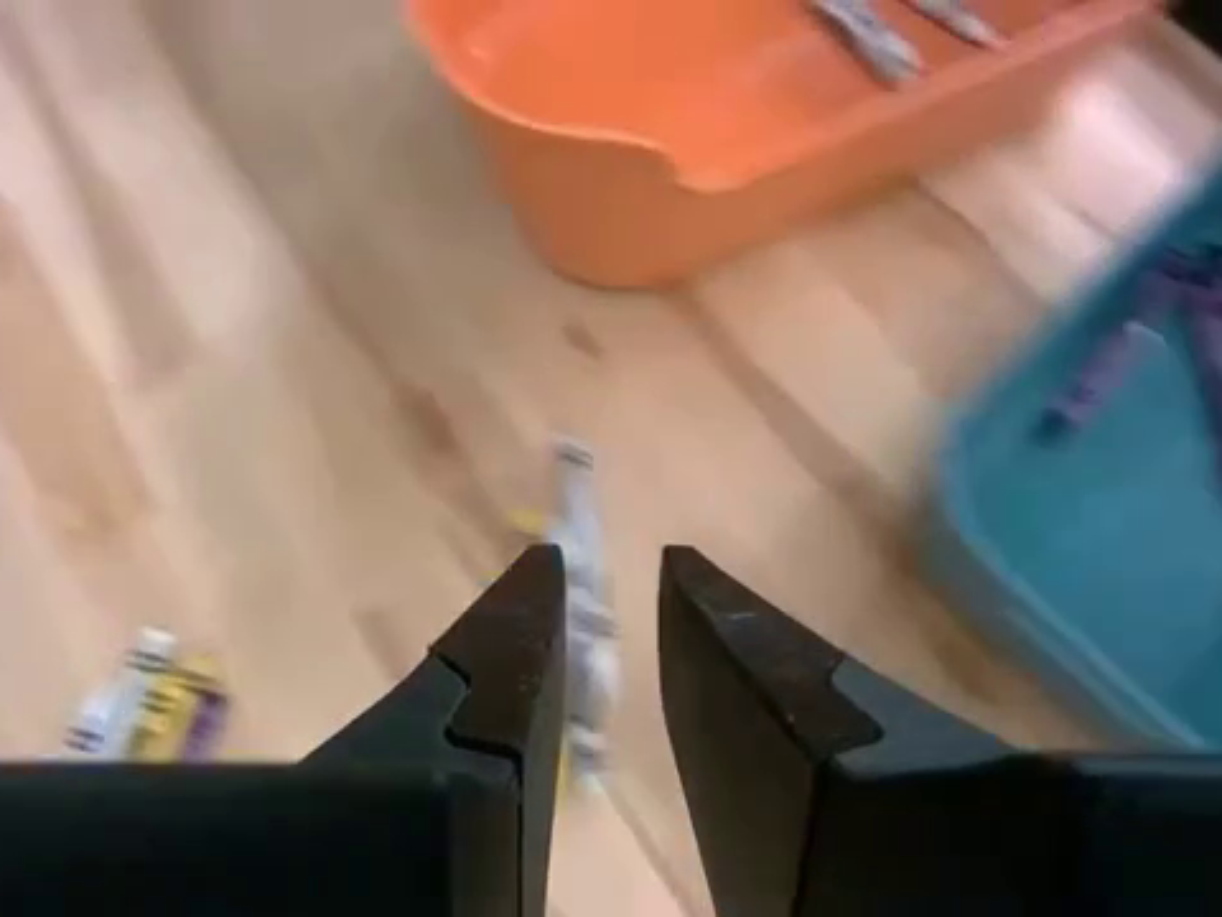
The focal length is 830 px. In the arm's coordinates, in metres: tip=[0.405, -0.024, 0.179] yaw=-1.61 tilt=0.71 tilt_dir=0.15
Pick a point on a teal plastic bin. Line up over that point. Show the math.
Teal plastic bin: pixel (1177, 602)
Going straight down, the gripper lands at: (668, 687)
Offset right in the image: about 0.164 m
Offset up in the image: about 0.024 m
Image right, in the arm's axes = (cos(yaw), sin(yaw)) = (cos(-1.61), sin(-1.61)) = (-0.039, -0.999)
Image up, in the arm's axes = (-sin(yaw), cos(yaw)) = (0.999, -0.039)
Move = offset right * image right + offset up * image up = 0.164 * (-0.039, -0.999) + 0.024 * (0.999, -0.039) = (0.018, -0.165) m
New position = tip + move = (0.405, -0.024) + (0.018, -0.165) = (0.423, -0.189) m
Length of the move = sqrt(0.018^2 + (-0.165)^2) = 0.166 m
Lined up before moving (within 0.02 m)? 0.166 >= 0.02, so no
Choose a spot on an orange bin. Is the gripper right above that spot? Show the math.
Orange bin: pixel (686, 118)
Going straight down, the gripper lands at: (668, 687)
Offset right in the image: about 0.018 m
Offset up in the image: about 0.225 m
Image right, in the arm's axes = (cos(yaw), sin(yaw)) = (cos(-1.61), sin(-1.61)) = (-0.039, -0.999)
Image up, in the arm's axes = (-sin(yaw), cos(yaw)) = (0.999, -0.039)
Move = offset right * image right + offset up * image up = 0.018 * (-0.039, -0.999) + 0.225 * (0.999, -0.039) = (0.224, -0.027) m
New position = tip + move = (0.405, -0.024) + (0.224, -0.027) = (0.629, -0.051) m
Length of the move = sqrt(0.224^2 + (-0.027)^2) = 0.226 m
Lined up (within 0.02 m)? 0.226 >= 0.02, so no
